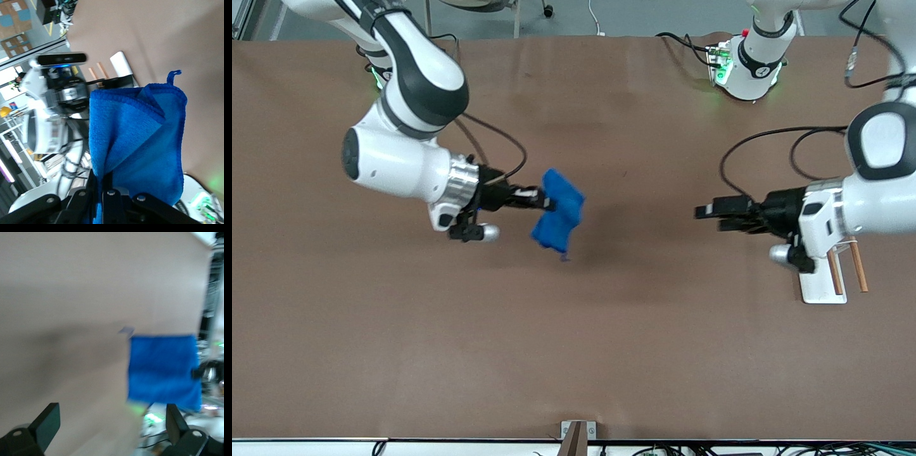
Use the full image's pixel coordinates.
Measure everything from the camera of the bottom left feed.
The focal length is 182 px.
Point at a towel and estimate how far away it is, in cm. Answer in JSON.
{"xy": [164, 370], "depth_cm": 37.2}
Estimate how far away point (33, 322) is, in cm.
41.1
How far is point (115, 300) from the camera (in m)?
0.612
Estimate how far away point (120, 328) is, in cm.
67.4
